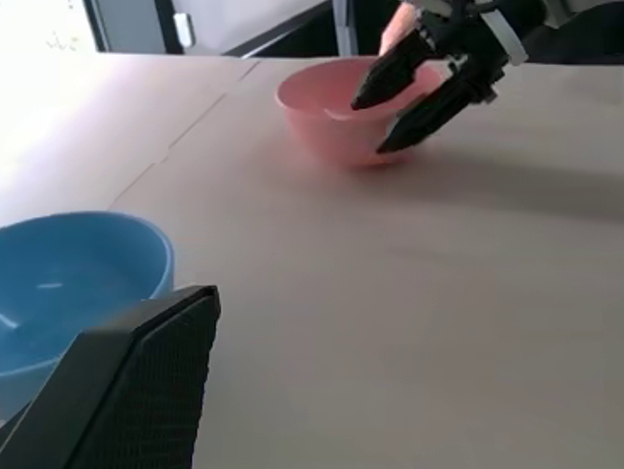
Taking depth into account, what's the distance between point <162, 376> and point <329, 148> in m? 0.411 meters
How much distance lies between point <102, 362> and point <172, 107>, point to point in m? 0.579 meters
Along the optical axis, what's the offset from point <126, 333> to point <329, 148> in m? 0.405 meters
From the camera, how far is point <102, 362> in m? 0.075 meters
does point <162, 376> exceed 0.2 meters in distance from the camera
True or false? False
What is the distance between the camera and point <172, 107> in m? 0.630 meters
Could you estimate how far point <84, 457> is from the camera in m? 0.065 meters
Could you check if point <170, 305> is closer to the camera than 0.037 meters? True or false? False
